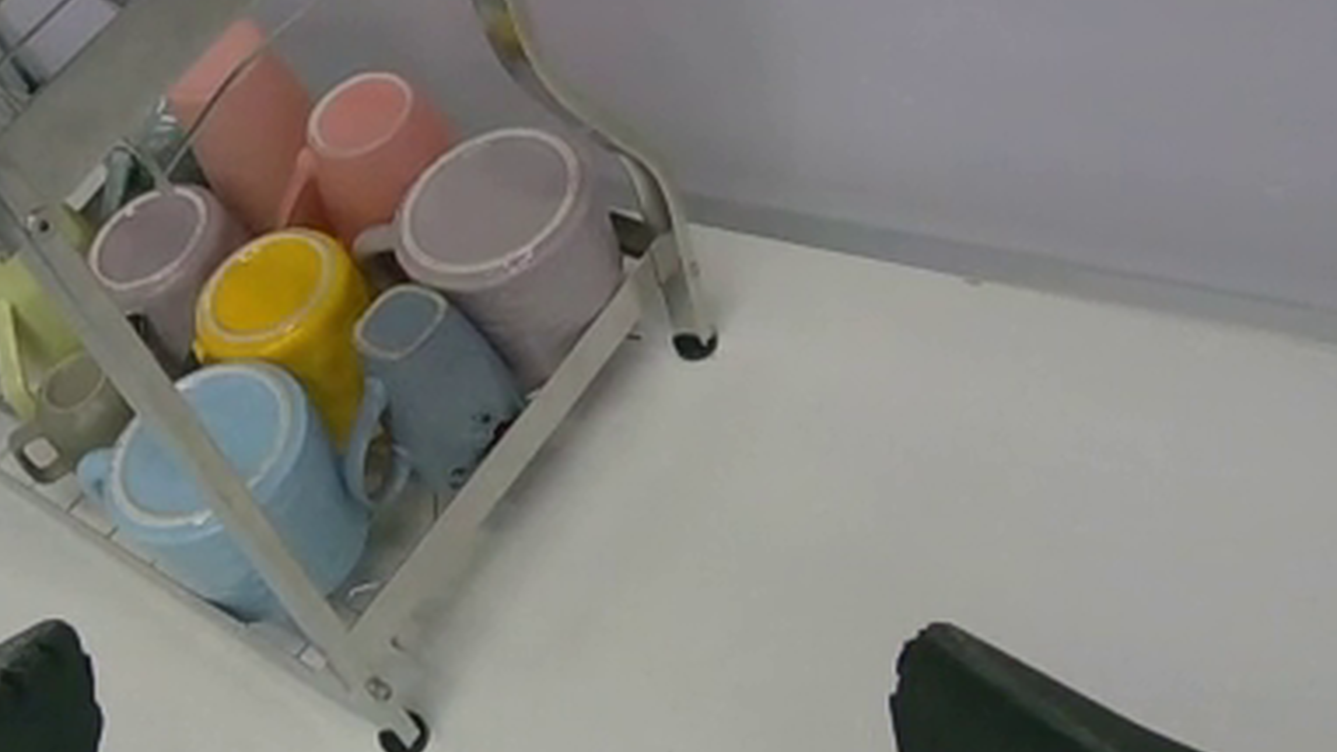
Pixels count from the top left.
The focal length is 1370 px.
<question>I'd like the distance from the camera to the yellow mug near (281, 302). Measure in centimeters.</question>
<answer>approximately 65.1 centimeters</answer>
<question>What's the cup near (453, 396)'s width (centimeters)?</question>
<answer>approximately 5.4 centimeters</answer>
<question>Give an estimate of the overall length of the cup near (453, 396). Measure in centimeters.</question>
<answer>approximately 8.7 centimeters</answer>
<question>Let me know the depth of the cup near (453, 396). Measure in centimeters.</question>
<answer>approximately 62.1 centimeters</answer>
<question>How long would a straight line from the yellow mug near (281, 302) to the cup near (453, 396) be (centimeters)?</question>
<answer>approximately 10.0 centimeters</answer>
